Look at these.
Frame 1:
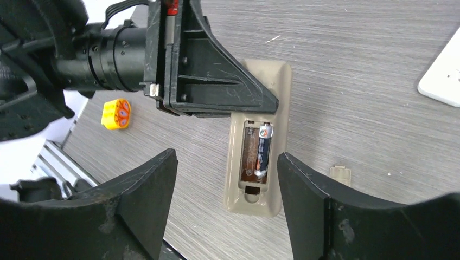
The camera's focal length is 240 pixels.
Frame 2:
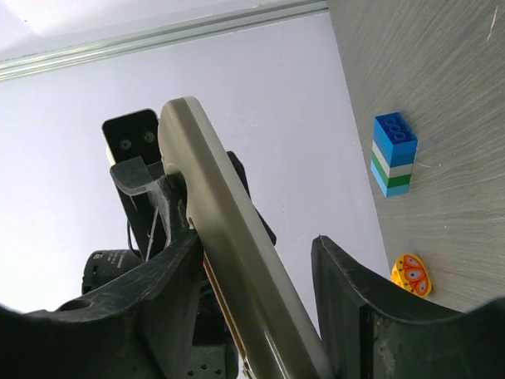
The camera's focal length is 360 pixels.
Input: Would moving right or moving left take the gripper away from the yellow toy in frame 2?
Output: left
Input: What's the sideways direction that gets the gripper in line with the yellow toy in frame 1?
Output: left
